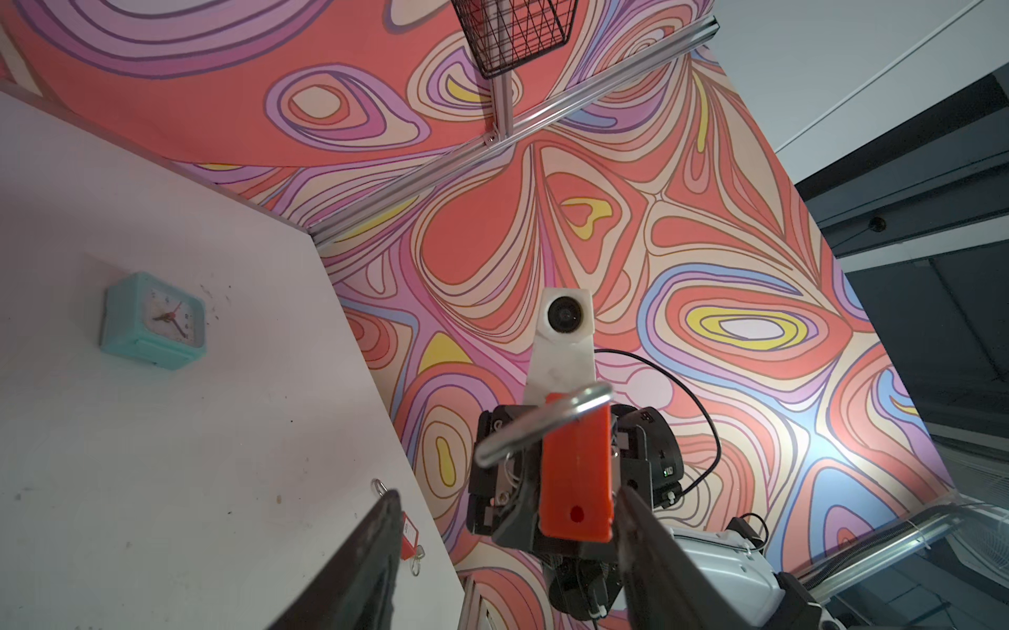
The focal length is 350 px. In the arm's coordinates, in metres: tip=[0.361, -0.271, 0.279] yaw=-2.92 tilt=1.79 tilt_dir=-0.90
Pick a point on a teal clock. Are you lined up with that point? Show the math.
Teal clock: at (152, 329)
Going straight down, the gripper lands: below the image
Gap right in the image ≈ -0.165 m
Gap up in the image ≈ 0.190 m
Image right, in the arm's axes = (cos(yaw), sin(yaw)) = (cos(-2.92), sin(-2.92)) = (-0.976, -0.220)
Image up, in the arm's axes = (-sin(yaw), cos(yaw)) = (0.220, -0.976)
Move = gap right × image right + gap up × image up = -0.165 × (-0.976, -0.220) + 0.190 × (0.220, -0.976) = (0.203, -0.149) m
Target = tip + move = (0.361, -0.271) + (0.203, -0.149) = (0.564, -0.420) m
Length of the move = √(0.203² + (-0.149)²) = 0.252 m
Lined up (within 0.02 m)? 0.252 ≥ 0.02, so no
